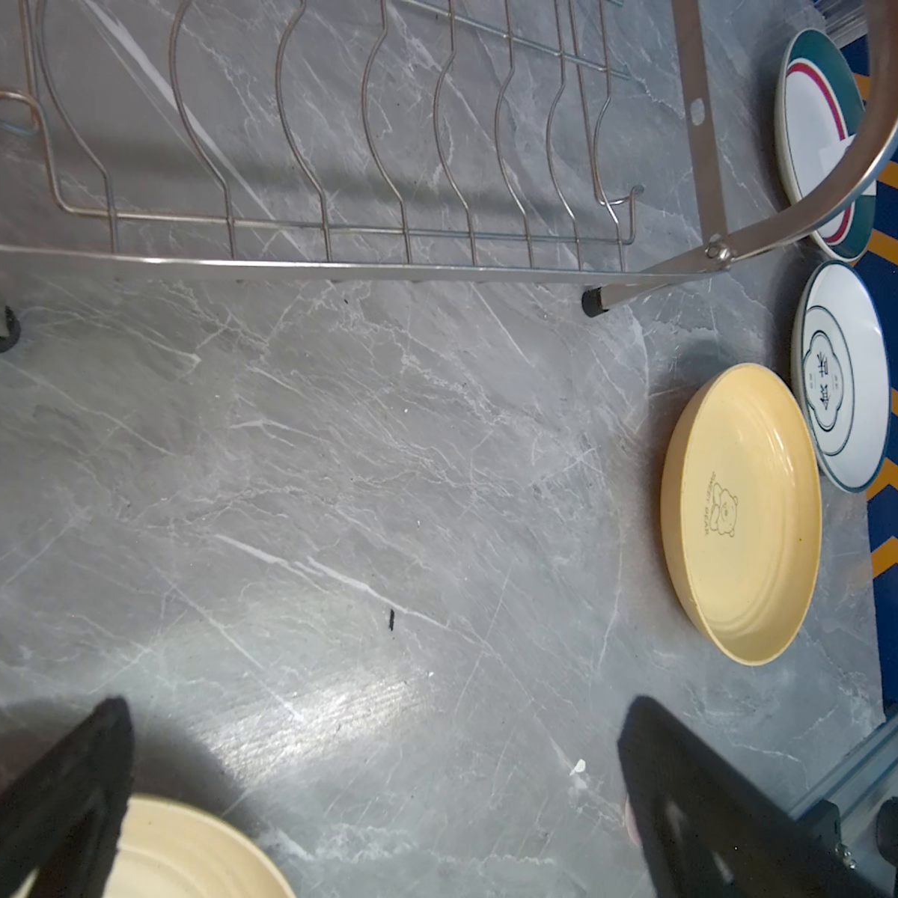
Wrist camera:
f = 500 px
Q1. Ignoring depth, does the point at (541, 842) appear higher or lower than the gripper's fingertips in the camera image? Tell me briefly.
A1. The point at (541, 842) is lower in the camera image.

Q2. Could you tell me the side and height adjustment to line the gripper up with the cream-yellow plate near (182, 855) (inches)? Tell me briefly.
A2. That's 3 inches to the left and 5 inches down.

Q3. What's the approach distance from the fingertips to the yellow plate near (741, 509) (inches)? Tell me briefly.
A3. 11 inches forward.

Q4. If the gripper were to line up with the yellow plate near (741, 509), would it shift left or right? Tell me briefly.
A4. right

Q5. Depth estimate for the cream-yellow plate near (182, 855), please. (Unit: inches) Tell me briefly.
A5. I'd say 7 inches.

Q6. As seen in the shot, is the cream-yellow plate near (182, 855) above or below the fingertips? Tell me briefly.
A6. In the shot, the cream-yellow plate near (182, 855) is below the fingertips.

